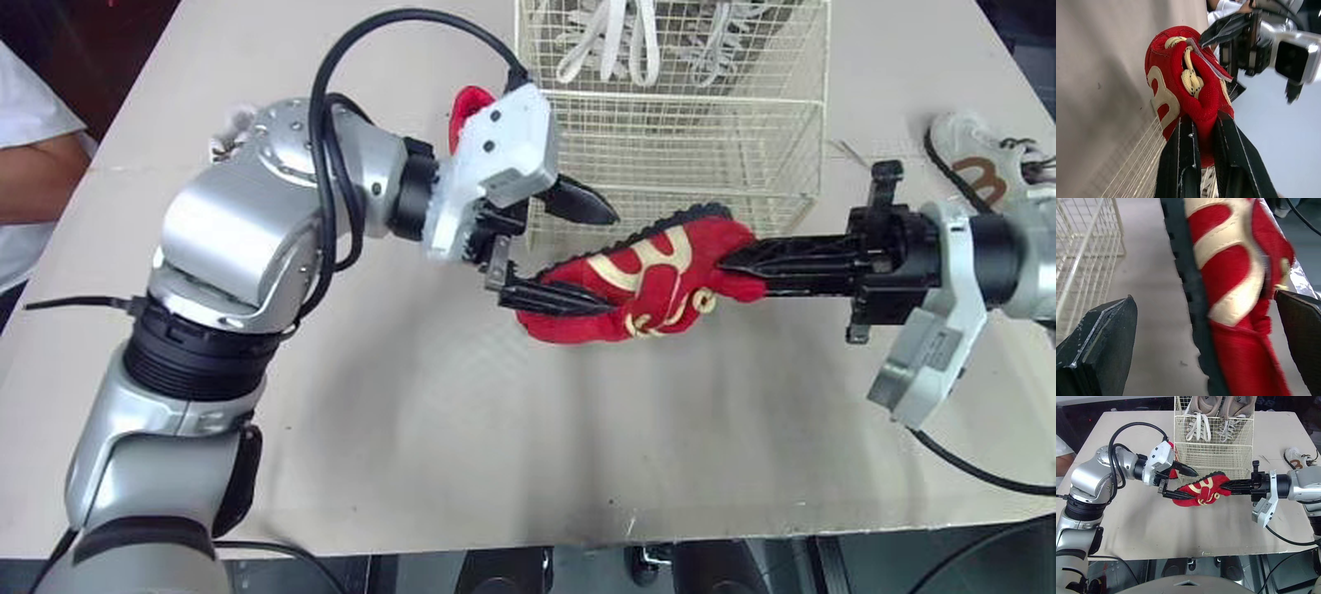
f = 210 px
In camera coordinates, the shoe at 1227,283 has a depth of 9 cm.
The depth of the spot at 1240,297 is 9 cm.
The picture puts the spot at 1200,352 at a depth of 9 cm.
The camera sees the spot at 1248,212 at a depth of 10 cm.
